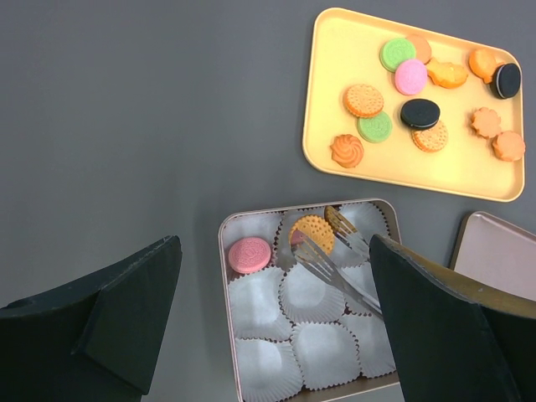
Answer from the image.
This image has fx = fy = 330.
Input: Suppose the green cookie at [374, 129] stays put and the gripper edges right from the camera's view. Does the gap between them shrink?
Output: Yes.
Input: If a wipe transition reveals the image starting from the right edge, is the gripper revealed before or after the green cookie at [374, 129]?
Output: After.
Input: To grab the orange cookie at [363, 100], should the gripper move toward the left or right side of the image?
Output: Right.
